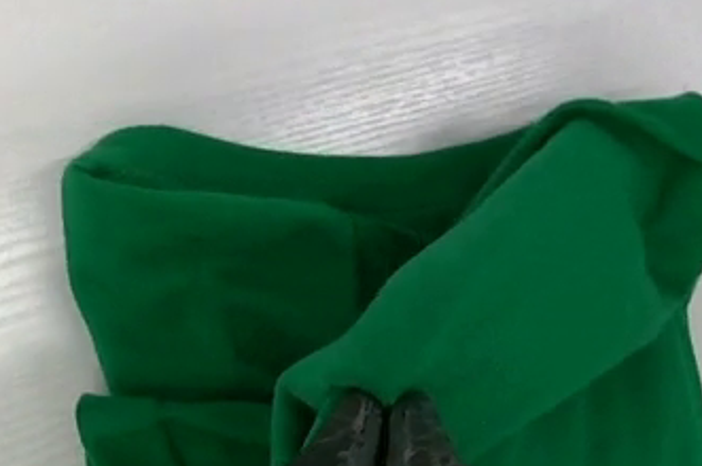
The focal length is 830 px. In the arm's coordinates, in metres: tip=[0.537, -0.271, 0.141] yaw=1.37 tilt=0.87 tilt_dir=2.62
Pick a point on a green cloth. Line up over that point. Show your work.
Green cloth: pixel (507, 278)
Going straight down, the gripper lands at: (386, 392)
Offset right in the picture ~ 0.038 m
Offset up in the picture ~ 0.020 m
Picture right, in the arm's axes = (cos(yaw), sin(yaw)) = (cos(1.37), sin(1.37)) = (0.199, 0.980)
Picture up, in the arm's axes = (-sin(yaw), cos(yaw)) = (-0.980, 0.199)
Move = offset right * picture right + offset up * picture up = 0.038 * (0.199, 0.980) + 0.020 * (-0.980, 0.199) = (-0.012, 0.041) m
New position = tip + move = (0.537, -0.271) + (-0.012, 0.041) = (0.525, -0.230) m
Length of the move = sqrt((-0.012)**2 + 0.041**2) = 0.043 m
Lined up to begin with (within 0.02 m)? 0.043 >= 0.02, so no
